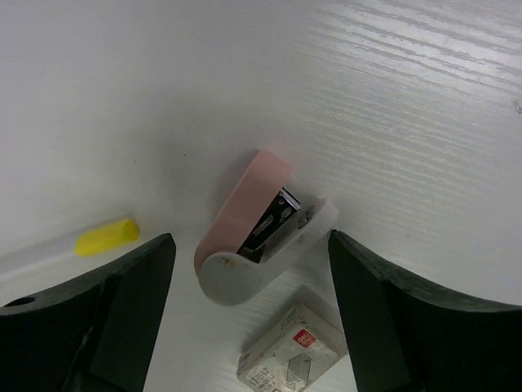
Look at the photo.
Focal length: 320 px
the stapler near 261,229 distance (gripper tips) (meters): 0.014
